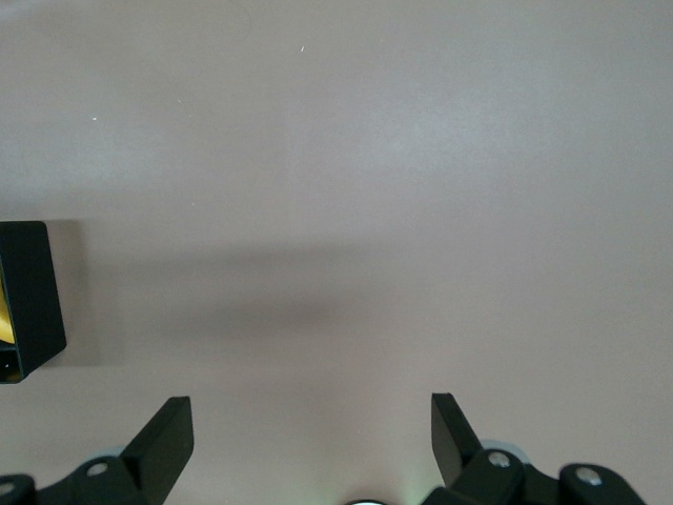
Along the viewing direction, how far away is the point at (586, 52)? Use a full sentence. From where the picture was taken, the point at (586, 52) is about 550 mm away.
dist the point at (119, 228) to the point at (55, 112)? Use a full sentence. Between the point at (119, 228) and the point at (55, 112), the distance is 202 mm.
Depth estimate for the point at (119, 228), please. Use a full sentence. The distance between the camera and the point at (119, 228) comes out to 651 mm.
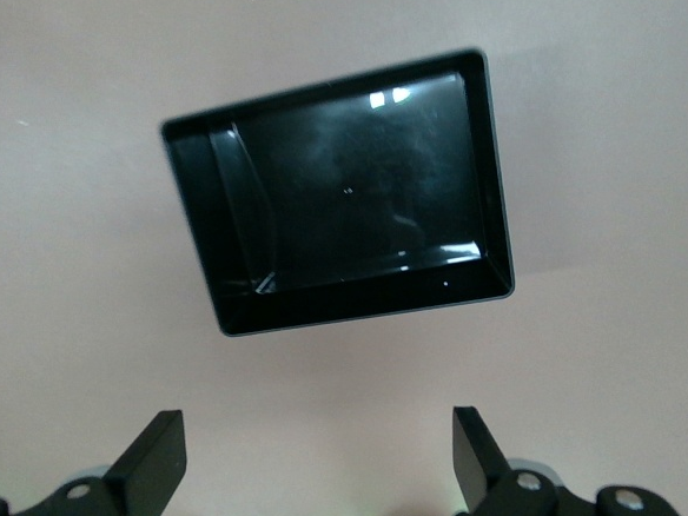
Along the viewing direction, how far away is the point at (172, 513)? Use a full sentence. From where the picture was taken, the point at (172, 513) is about 750 mm away.
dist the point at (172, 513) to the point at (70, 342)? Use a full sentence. Between the point at (172, 513) and the point at (70, 342), the distance is 328 mm.
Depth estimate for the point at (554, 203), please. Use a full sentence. The distance between the camera and the point at (554, 203) comes out to 516 mm.
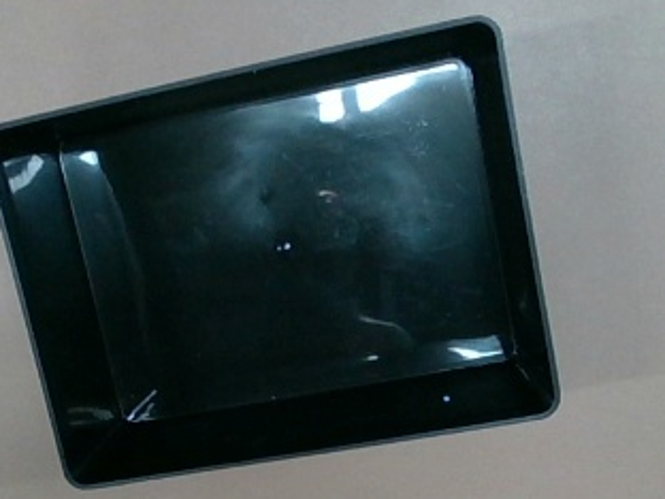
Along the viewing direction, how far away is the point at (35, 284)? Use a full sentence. From where the picture was taken, the point at (35, 284) is about 528 mm away.
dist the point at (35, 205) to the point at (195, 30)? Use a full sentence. Between the point at (35, 205) and the point at (195, 30), the distance is 166 mm.
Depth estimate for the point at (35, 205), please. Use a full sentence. The distance between the camera and the point at (35, 205) comes out to 550 mm.
